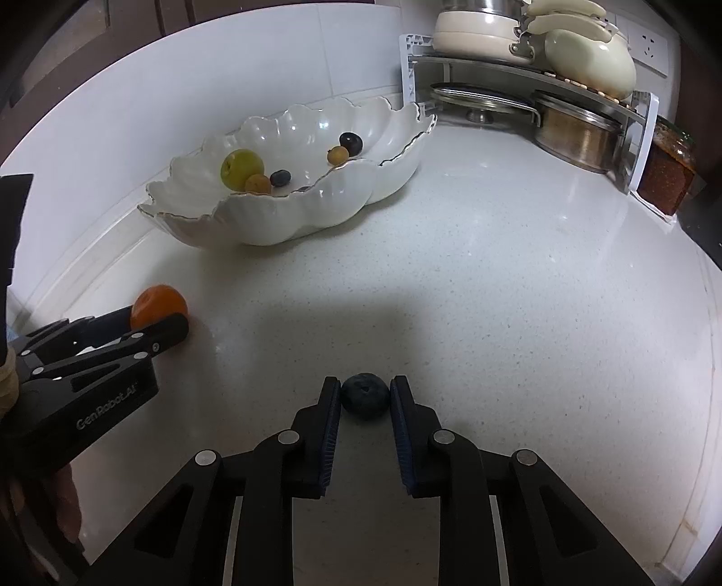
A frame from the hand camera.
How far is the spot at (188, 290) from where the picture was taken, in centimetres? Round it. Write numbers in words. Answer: Nineteen centimetres.
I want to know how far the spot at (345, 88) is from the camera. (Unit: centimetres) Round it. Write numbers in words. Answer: Thirty-five centimetres.
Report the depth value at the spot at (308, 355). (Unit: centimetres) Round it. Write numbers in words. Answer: Fifteen centimetres.
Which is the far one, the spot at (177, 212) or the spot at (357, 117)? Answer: The spot at (357, 117).
